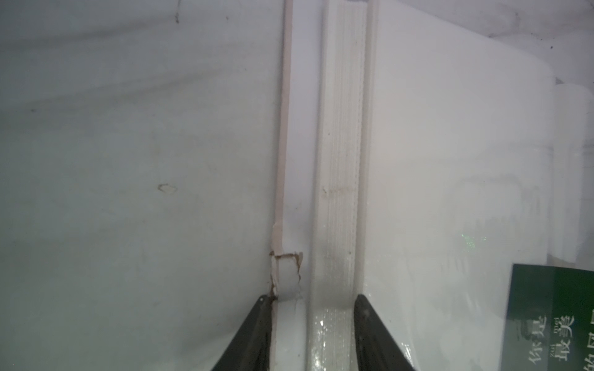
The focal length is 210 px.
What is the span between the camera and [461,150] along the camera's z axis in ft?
0.39

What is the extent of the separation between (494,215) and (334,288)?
108 millimetres

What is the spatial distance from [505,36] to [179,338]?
0.25m

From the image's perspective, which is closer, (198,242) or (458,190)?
(198,242)

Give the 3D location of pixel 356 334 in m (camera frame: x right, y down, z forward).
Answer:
(0.020, 0.058, 0.087)

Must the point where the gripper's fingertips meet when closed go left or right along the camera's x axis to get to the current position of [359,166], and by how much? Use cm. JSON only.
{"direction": "right", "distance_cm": 2.6}

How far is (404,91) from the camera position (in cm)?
11.1

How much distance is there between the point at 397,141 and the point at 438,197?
3.8 cm

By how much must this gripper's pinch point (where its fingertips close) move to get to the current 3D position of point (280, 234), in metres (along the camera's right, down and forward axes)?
(-0.013, -0.029, 0.002)

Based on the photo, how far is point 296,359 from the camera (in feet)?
0.33

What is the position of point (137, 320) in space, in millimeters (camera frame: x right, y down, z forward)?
(-65, 48, 80)

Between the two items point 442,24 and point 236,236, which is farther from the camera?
point 442,24

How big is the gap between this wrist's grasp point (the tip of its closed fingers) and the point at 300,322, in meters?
0.01

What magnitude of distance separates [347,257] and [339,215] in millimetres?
21

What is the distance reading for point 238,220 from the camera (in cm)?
9.2

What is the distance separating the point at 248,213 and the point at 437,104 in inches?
4.53

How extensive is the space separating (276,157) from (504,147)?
0.465 ft

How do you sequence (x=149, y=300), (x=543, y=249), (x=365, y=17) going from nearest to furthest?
(x=149, y=300) < (x=365, y=17) < (x=543, y=249)

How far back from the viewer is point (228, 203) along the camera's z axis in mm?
91

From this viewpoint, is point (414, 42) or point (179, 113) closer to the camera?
point (179, 113)

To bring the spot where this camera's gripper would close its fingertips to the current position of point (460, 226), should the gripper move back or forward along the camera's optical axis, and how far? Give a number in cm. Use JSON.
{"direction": "forward", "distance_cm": 2.4}

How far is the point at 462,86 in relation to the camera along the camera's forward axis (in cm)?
12.3

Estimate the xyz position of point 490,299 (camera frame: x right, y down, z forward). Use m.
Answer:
(0.110, 0.064, 0.125)

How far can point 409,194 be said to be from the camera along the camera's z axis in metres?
0.11

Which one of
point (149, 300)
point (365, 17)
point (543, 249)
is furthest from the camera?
point (543, 249)

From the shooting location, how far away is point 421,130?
0.371 ft

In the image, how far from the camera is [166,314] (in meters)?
0.08
